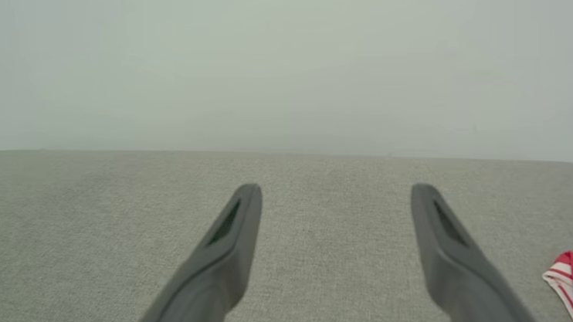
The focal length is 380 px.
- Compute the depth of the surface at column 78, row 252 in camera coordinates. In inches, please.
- The surface at column 78, row 252 sits about 14.5 inches away.
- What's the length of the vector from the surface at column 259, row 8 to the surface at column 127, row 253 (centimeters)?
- Best guess: 43.6 centimeters.
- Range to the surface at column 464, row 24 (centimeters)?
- It's roughly 55.4 centimeters from the lens.
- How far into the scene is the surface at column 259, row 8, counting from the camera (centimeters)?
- The depth is 62.2 centimeters.
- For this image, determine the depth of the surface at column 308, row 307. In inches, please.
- Estimated at 11.0 inches.
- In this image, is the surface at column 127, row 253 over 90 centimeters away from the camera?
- no
